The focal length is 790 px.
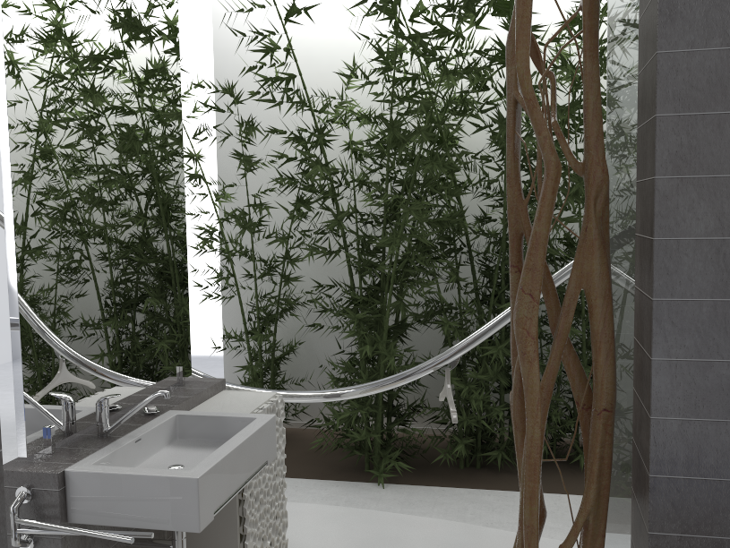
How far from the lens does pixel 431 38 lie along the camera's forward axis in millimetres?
4574

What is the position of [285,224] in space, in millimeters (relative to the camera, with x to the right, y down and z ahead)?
(-624, -388, 6207)

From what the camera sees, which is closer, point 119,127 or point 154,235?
point 119,127

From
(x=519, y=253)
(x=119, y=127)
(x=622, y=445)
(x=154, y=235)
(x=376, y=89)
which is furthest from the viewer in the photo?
(x=376, y=89)

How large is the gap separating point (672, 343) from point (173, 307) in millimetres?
1942

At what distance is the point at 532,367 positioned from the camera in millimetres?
1887

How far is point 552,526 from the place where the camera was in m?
4.20

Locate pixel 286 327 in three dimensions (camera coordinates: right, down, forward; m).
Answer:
(-0.62, 0.42, 6.28)

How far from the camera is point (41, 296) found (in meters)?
2.25

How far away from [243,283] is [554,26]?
3024 mm

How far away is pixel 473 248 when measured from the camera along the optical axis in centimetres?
593

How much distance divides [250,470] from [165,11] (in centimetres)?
175

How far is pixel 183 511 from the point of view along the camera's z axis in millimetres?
2067

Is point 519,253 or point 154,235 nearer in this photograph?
point 519,253

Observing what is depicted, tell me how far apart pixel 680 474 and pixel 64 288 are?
5.74 ft

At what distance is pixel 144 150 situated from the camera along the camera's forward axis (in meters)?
2.85

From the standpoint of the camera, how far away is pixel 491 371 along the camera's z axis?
5037 millimetres

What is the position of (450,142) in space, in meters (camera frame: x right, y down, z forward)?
(0.58, -0.89, 5.41)

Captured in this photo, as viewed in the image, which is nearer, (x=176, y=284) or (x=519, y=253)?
(x=519, y=253)

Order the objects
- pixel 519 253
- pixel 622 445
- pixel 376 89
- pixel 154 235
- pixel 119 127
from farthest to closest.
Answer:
pixel 376 89 → pixel 154 235 → pixel 119 127 → pixel 622 445 → pixel 519 253

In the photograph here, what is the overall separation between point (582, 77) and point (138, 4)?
5.49ft

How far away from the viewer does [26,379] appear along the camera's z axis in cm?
218

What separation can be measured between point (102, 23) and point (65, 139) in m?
0.46
